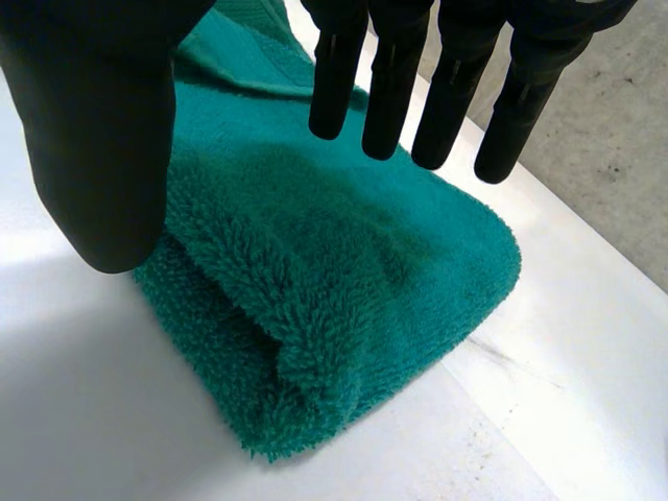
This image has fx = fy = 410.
The camera's distance to the spot at column 662, row 181 comes out to 54.5 cm.
Taking the spot at column 17, row 362 as the reference, the spot at column 587, row 234 is farther away by 44.7 cm.
Measured from the camera, the spot at column 585, row 367 is 25.2 cm away.
Between the spot at column 29, row 352 and the spot at column 587, row 234, the distance is 60.8 cm.
A straight line from the spot at column 199, row 455 to the spot at column 472, row 134 would be 57.9 cm long.
From the lens, the spot at column 472, row 134 is about 58.5 cm away.
